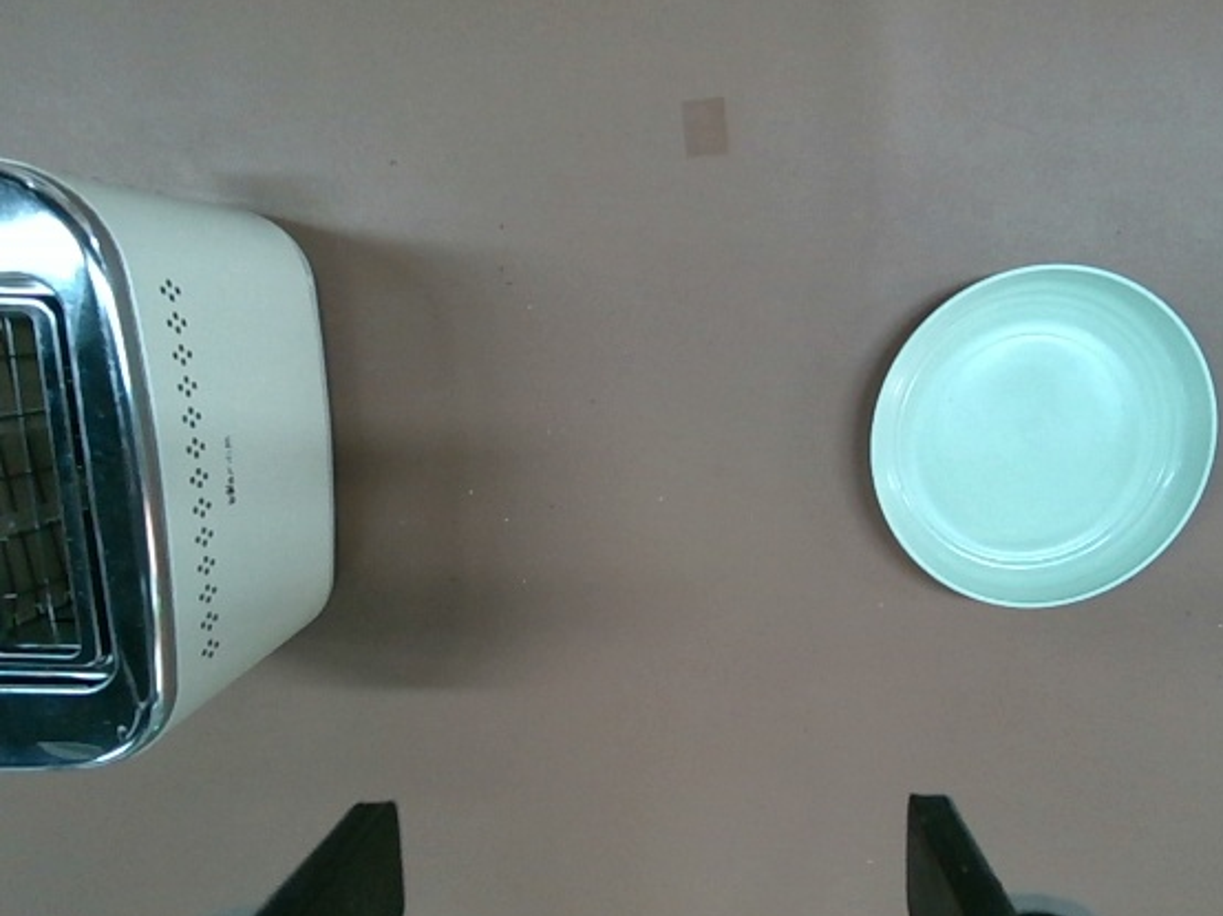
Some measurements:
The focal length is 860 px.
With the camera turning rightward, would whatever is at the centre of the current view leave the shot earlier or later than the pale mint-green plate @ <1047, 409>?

earlier

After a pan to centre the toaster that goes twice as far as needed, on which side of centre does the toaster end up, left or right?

right

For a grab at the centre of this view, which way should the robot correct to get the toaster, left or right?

left

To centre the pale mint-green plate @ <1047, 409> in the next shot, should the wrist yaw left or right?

right

